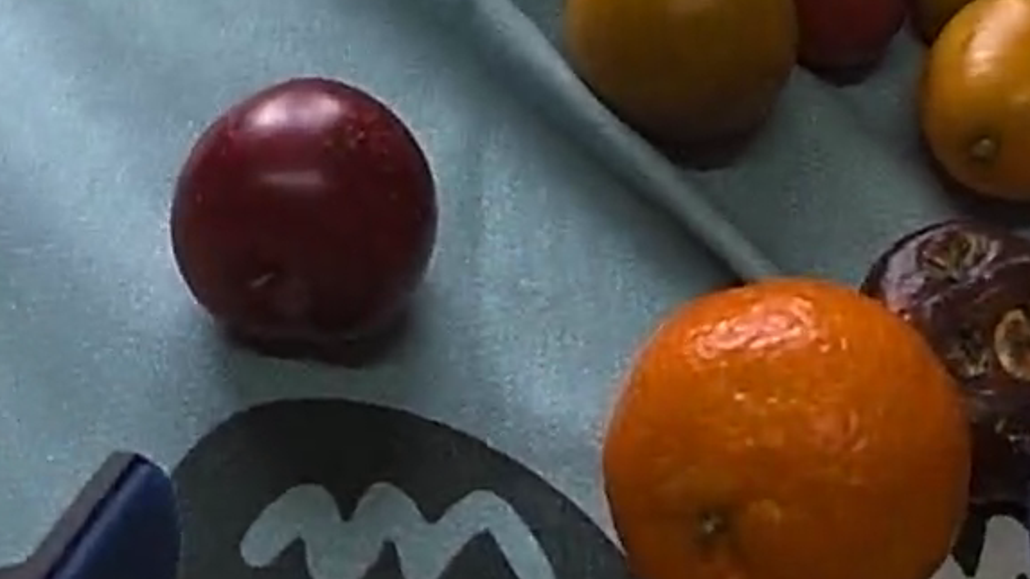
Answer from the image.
**Question:** If the dark red plum were dragged vertically to the bottom of the photo, would the bottom-left quarter contain it?
**Answer:** Yes

**Question:** Which way, left or right in the camera's view, would the big orange at (x=788, y=463) move if kicked on the side turned toward the dark red plum?
**Answer:** Right

**Question:** Suppose scene points in front of the lens get negative z values. Which object's z is the maximum of the two, the green tomato at (x=680, y=27) or the big orange at (x=788, y=463)?
**Answer:** The big orange

**Question:** Under the convention that brightness falls off with distance from the lens in a depth image, which object shows up more brightly, the big orange at (x=788, y=463) or the green tomato at (x=680, y=27)?
**Answer:** The big orange

